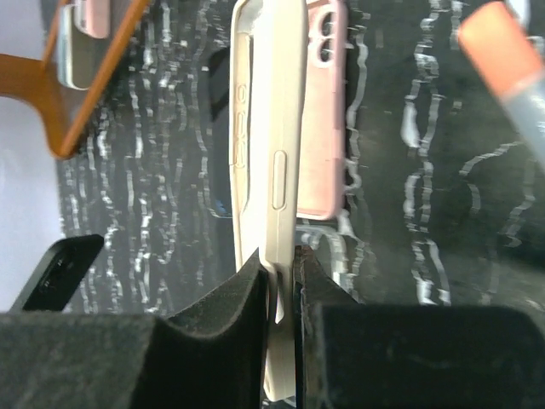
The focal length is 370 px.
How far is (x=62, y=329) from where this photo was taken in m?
0.034

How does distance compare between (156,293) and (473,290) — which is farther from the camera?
(156,293)

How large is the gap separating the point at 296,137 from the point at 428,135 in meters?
0.142

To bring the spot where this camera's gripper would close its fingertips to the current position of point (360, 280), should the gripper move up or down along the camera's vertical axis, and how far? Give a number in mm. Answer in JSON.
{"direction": "down", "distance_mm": 34}

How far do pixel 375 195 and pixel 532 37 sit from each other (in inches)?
4.66

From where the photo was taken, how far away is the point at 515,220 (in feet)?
0.587

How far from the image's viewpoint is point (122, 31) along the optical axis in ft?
1.431

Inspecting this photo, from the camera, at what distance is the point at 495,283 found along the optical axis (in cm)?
18.9

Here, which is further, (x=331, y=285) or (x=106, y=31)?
(x=106, y=31)

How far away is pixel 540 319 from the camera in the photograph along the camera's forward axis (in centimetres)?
17.4

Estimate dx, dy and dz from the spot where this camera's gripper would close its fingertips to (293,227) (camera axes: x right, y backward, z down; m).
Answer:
(0.002, 0.041, -0.013)

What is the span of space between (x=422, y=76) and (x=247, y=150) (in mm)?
115

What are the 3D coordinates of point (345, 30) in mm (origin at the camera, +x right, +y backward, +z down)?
(49, -243, -116)

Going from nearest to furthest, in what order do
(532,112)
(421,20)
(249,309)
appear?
(249,309) < (532,112) < (421,20)

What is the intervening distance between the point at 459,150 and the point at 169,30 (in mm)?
337

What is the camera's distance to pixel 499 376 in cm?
2.8

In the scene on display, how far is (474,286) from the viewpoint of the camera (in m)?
0.196

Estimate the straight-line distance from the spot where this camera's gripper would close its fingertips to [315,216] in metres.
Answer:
0.126

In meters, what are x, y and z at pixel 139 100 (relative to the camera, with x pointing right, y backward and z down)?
(-0.164, -0.472, -0.129)

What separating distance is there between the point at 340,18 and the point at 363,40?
23mm

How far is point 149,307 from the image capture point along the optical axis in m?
0.509

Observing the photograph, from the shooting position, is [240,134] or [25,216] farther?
[25,216]

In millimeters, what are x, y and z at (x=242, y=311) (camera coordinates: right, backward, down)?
(-6, -78, 23)

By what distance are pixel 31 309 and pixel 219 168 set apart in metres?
0.185

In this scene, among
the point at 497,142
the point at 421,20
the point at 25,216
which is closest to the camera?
the point at 497,142

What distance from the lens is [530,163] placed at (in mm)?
172

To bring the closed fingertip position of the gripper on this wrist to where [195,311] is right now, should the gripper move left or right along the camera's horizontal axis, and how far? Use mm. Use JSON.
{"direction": "left", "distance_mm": 21}
